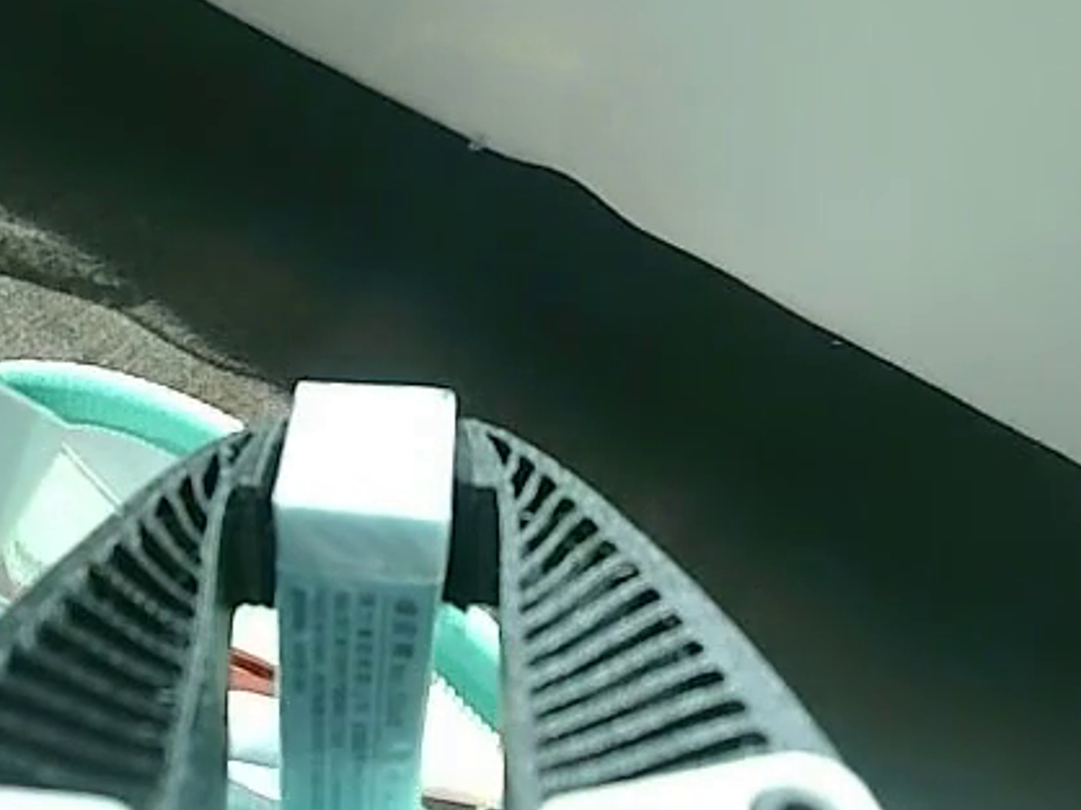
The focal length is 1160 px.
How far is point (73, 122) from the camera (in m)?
0.523
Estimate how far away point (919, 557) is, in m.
0.380
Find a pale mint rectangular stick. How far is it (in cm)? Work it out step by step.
Position in the image: (360, 635)
Edge pixels: (277, 624), (432, 631)
Apparent span = √((432 − 277)² + (631 − 624)²) = 155 px
Real span ≈ 1.7 cm
Distance from the camera = focal length × real span ÷ apparent span = 1160 × 1.7 ÷ 155 = 12.7 cm
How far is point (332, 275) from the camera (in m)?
0.458
